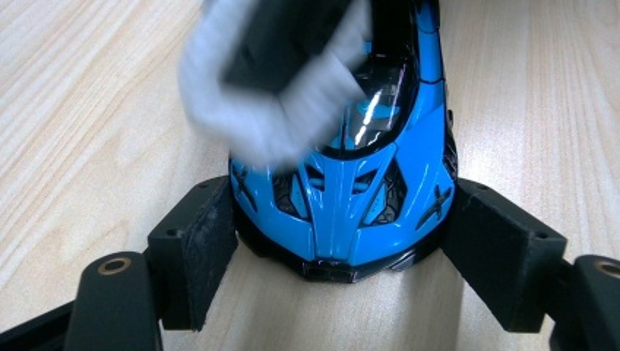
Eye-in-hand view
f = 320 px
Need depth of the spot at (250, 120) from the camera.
Somewhere near 0.083 meters.
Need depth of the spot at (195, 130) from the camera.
Somewhere near 0.126 meters.
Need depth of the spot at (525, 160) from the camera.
Somewhere near 0.117 meters.
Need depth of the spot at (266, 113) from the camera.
Somewhere near 0.079 meters.
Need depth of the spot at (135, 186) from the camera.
Somewhere near 0.117 meters.
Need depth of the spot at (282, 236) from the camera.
Somewhere near 0.079 meters.
